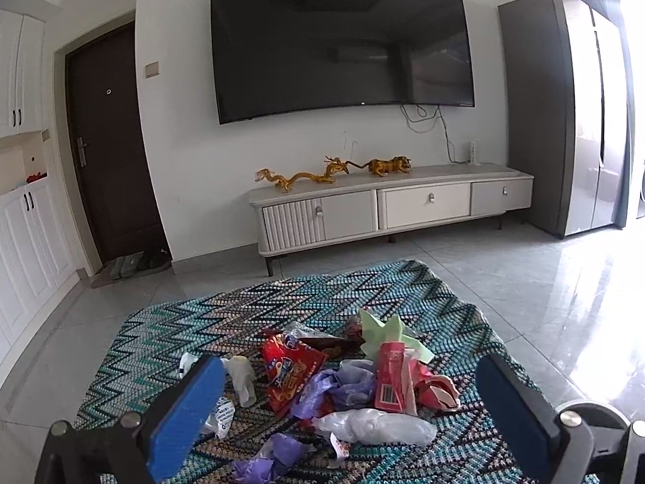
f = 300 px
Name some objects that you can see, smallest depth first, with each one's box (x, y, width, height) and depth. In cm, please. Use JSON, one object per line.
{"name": "white crumpled plastic", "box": [312, 408, 125, 38], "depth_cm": 23.7}
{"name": "purple plastic wrapper", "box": [290, 369, 48, 51], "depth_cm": 24.4}
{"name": "red snack bag", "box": [375, 342, 30, 71], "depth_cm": 26.7}
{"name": "purple plastic wrapper", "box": [329, 359, 47, 52], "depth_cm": 27.1}
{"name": "white crumpled plastic", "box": [223, 355, 34, 52], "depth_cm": 30.7}
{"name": "red snack bag", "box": [262, 334, 65, 84], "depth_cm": 31.3}
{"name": "green paper", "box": [359, 309, 75, 54], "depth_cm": 33.3}
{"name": "white TV cabinet", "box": [249, 164, 284, 112], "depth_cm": 152.2}
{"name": "gold dragon figurine", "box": [255, 157, 94, 35], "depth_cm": 156.7}
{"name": "gold dragon figurine", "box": [346, 156, 65, 21], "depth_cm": 160.4}

